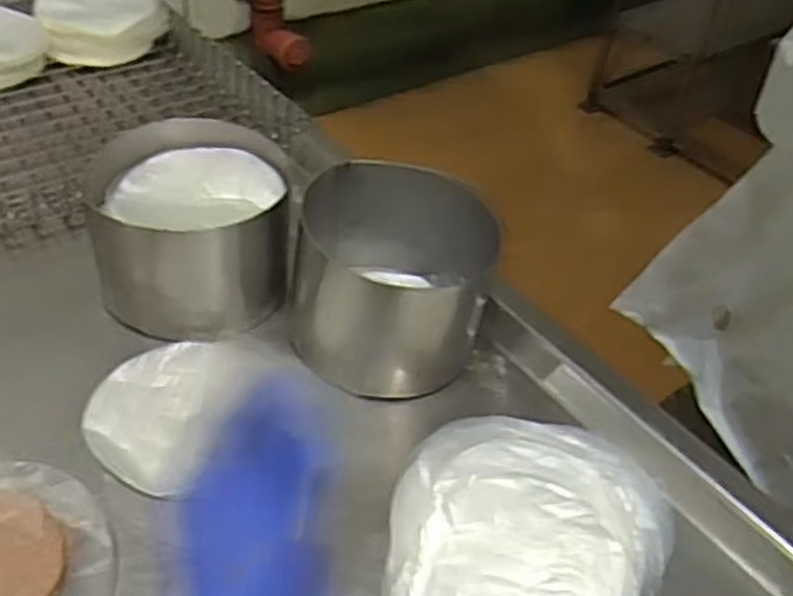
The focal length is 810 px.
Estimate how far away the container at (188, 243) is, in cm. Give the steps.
Opposite edges: (188, 118), (188, 340)
Real size ≈ 17.0 cm
Size in pixels = 340 - 118 = 222 px
Depth = focal length * real size / size in pixels = 810 * 17.0 / 222 = 62.0 cm
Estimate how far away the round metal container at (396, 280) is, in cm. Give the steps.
Opposite edges: (395, 163), (395, 398)
Real size ≈ 17.4 cm
Size in pixels = 398 - 163 = 235 px
Depth = focal length * real size / size in pixels = 810 * 17.4 / 235 = 60.0 cm
